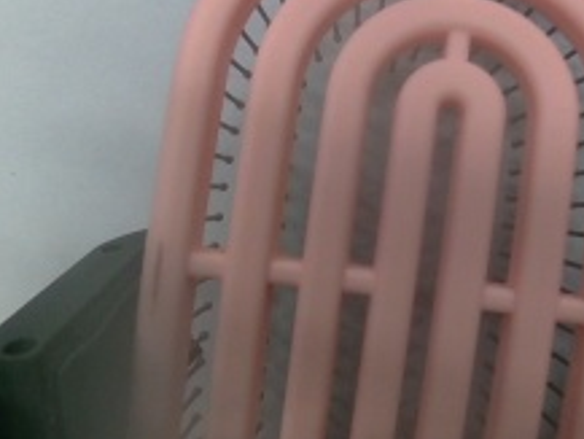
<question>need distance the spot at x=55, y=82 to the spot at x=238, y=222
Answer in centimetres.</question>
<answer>Approx. 6.5 centimetres</answer>
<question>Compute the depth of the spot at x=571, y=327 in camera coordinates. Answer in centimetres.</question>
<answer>Approx. 7.0 centimetres</answer>
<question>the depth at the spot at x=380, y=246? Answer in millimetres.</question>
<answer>Approx. 66 millimetres</answer>
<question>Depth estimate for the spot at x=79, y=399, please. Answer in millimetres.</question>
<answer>Approx. 66 millimetres</answer>
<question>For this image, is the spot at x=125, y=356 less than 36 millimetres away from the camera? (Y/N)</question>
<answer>N</answer>
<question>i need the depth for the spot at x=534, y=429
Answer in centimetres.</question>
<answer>Approx. 6.8 centimetres</answer>
